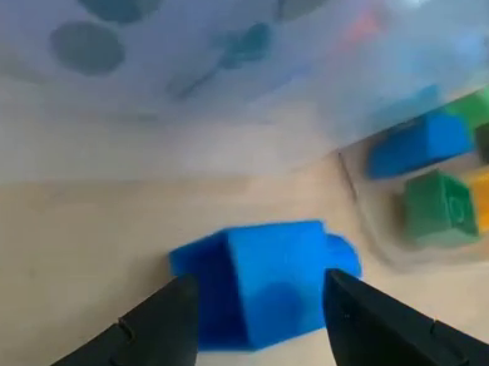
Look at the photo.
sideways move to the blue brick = 0.001 m left
